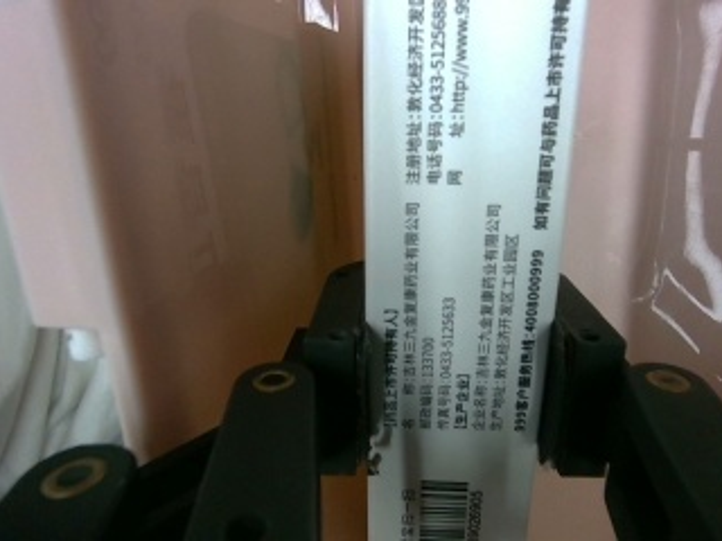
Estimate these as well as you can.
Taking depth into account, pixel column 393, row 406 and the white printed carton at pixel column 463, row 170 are 1.6 in apart.
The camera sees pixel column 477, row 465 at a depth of 3.3 in.
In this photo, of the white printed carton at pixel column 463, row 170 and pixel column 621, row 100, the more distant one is pixel column 621, row 100.
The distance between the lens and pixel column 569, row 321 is 3.0 in.
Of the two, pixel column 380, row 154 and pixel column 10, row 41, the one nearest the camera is pixel column 10, row 41.
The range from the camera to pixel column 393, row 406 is 3.2 in.
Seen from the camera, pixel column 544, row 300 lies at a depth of 2.9 in.
